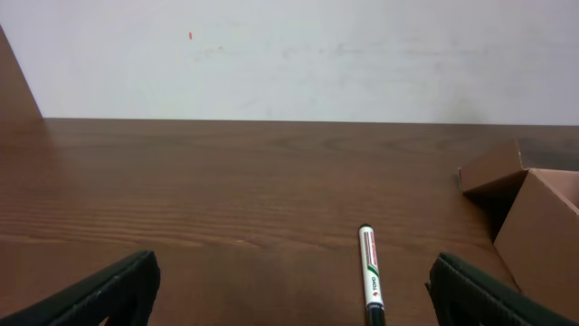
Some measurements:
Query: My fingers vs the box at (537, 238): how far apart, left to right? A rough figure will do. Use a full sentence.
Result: Measured sideways from the fingers, the position of the box at (537, 238) is 0.21 meters to the right.
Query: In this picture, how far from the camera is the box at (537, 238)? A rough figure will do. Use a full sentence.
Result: From the lens, the box at (537, 238) is about 0.25 meters away.
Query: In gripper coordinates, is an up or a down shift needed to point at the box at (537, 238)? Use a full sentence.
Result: For pointing at the box at (537, 238), the required vertical shift in gripper coordinates is down.
